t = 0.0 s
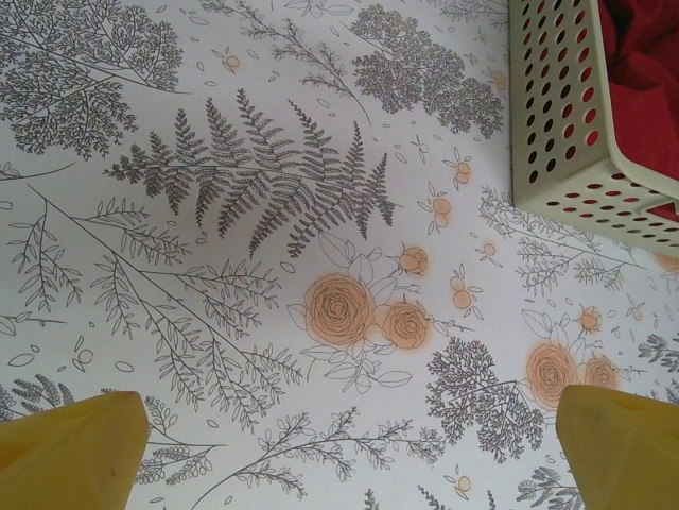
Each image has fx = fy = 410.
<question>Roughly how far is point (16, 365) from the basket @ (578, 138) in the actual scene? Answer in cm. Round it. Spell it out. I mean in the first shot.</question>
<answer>Thirty centimetres</answer>
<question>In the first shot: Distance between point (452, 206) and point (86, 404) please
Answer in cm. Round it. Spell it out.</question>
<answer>Twenty-three centimetres</answer>
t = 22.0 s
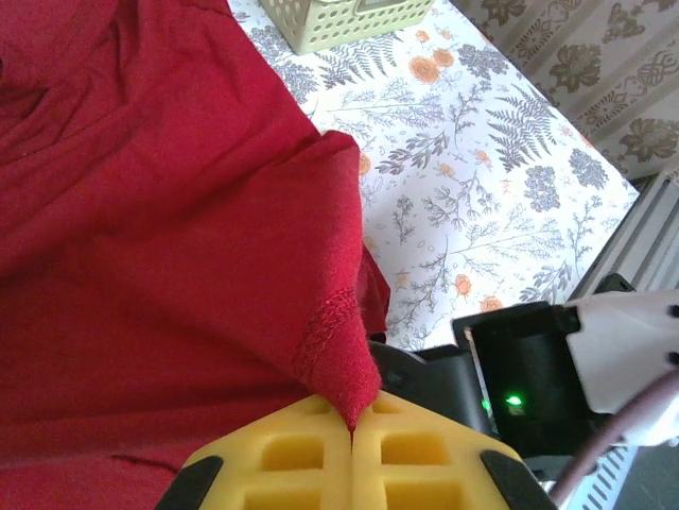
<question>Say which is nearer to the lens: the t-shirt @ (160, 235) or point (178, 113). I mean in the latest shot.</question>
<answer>The t-shirt @ (160, 235)</answer>
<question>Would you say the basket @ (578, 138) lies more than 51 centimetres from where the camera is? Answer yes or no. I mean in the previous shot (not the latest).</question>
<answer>No</answer>
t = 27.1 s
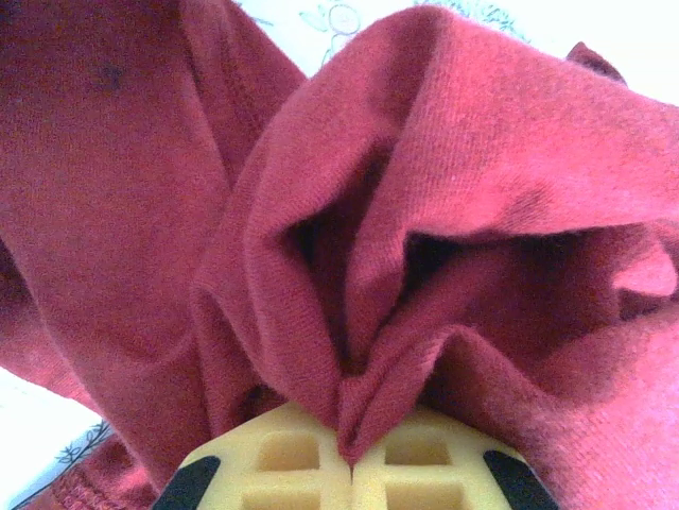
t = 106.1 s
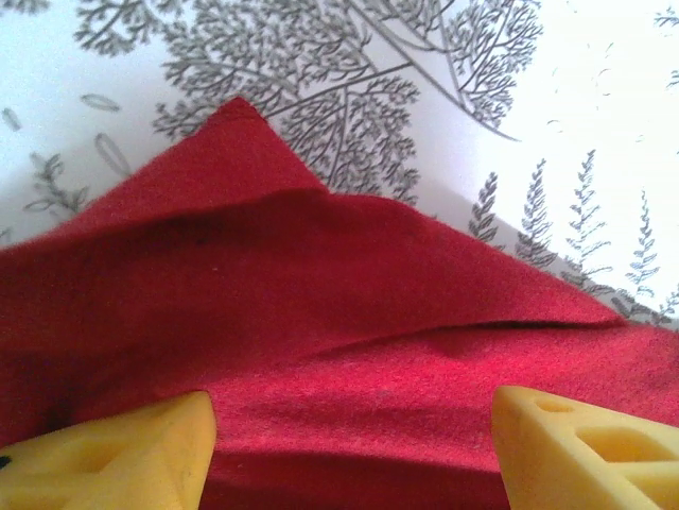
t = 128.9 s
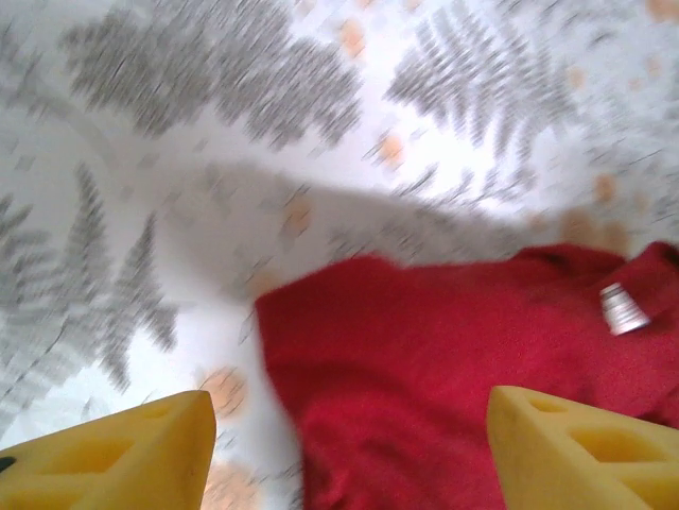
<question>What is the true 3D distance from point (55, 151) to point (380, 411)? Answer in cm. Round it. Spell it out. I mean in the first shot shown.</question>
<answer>Twenty-one centimetres</answer>
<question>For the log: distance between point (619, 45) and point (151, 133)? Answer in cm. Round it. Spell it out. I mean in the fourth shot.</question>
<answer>Thirteen centimetres</answer>
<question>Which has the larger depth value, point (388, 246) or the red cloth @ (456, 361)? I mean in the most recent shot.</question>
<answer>Point (388, 246)</answer>
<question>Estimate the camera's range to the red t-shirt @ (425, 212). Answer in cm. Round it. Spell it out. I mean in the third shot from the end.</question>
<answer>Six centimetres</answer>
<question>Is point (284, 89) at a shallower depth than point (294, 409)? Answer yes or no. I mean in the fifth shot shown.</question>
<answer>No</answer>
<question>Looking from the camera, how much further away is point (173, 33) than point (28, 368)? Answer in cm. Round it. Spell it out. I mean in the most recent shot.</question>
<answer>Three centimetres</answer>
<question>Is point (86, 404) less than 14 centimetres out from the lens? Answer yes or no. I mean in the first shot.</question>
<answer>Yes</answer>
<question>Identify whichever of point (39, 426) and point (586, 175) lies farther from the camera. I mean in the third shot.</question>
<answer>Point (39, 426)</answer>
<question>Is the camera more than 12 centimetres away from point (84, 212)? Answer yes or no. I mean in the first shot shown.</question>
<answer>Yes</answer>
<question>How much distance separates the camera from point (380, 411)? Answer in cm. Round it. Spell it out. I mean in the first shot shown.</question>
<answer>Twenty-two centimetres</answer>
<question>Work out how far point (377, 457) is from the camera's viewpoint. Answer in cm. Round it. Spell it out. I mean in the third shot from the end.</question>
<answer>Six centimetres</answer>
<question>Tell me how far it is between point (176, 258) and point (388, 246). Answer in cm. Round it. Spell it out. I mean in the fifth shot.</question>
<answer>Ten centimetres</answer>
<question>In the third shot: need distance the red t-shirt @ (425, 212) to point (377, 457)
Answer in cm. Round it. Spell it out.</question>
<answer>Four centimetres</answer>
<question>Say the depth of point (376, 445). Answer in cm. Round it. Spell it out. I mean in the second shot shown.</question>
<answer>Seven centimetres</answer>
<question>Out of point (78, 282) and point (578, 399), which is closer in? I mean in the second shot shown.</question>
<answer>Point (578, 399)</answer>
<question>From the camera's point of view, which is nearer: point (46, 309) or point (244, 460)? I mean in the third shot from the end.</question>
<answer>Point (244, 460)</answer>
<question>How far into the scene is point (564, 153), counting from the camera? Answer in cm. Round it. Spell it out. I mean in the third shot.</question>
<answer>Six centimetres</answer>
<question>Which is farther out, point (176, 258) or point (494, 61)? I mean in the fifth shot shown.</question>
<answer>Point (494, 61)</answer>
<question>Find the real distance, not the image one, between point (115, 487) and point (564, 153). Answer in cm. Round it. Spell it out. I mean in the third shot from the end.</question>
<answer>Fifteen centimetres</answer>
